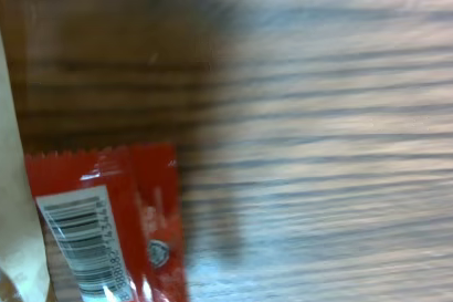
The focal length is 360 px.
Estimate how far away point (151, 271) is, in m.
0.098
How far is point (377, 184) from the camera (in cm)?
10.4
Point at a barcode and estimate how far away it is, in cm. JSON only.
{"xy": [76, 210], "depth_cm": 8.4}
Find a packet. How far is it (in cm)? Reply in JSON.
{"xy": [103, 191], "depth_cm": 8.5}
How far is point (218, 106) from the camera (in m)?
0.089
